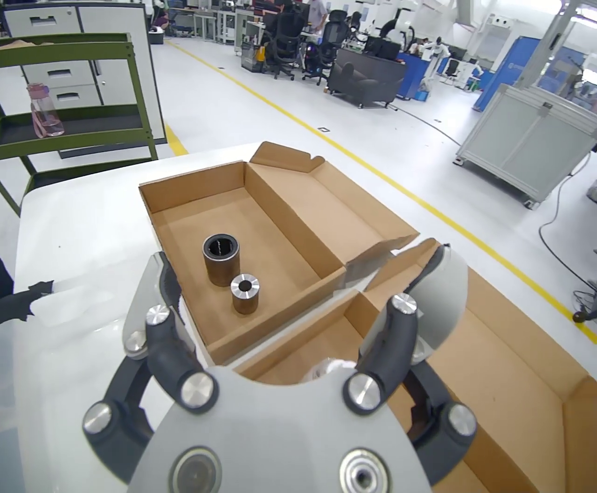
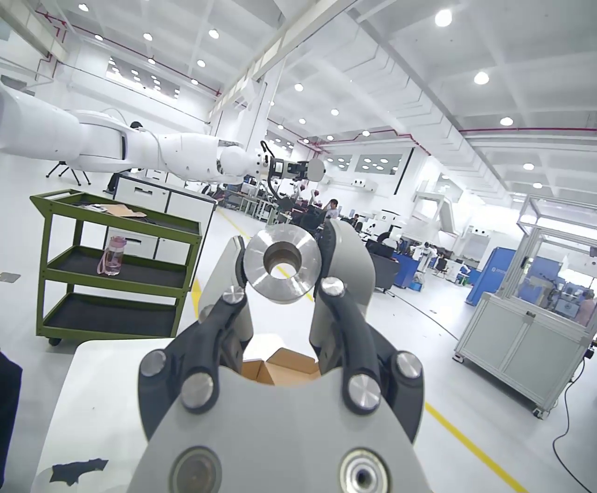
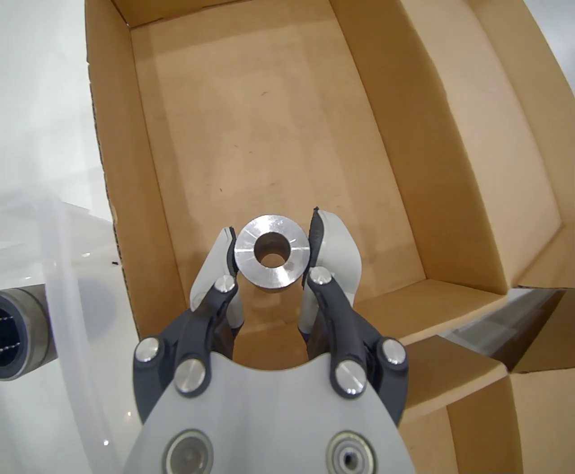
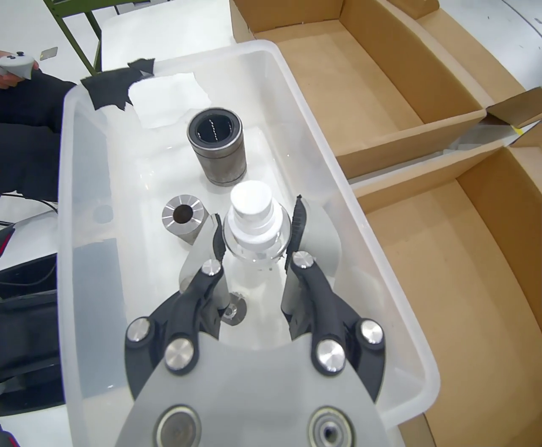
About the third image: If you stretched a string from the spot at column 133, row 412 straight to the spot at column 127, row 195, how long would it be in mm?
~178 mm
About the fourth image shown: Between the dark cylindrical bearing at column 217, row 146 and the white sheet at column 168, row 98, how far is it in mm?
~84 mm
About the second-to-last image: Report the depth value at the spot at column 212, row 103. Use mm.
~185 mm
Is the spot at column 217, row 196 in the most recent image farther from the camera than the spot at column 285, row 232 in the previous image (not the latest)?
yes
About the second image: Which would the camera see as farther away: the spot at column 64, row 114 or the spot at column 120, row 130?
the spot at column 120, row 130
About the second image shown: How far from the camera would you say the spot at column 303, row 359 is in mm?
~652 mm
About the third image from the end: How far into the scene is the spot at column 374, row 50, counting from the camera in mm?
~3252 mm
